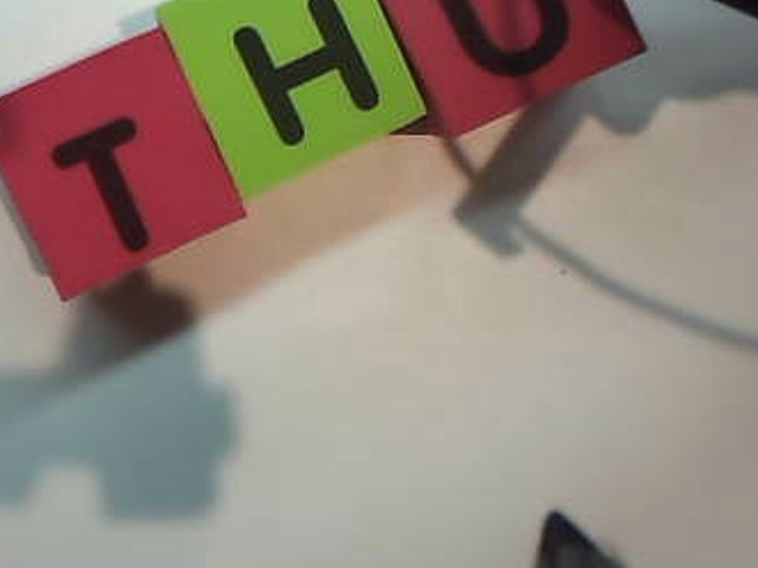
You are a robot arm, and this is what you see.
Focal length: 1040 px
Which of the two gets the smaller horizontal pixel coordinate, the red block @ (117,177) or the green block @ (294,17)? The red block.
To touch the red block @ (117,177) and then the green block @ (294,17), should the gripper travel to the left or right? Right.
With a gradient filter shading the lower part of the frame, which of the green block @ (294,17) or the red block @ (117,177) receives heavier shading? The red block.
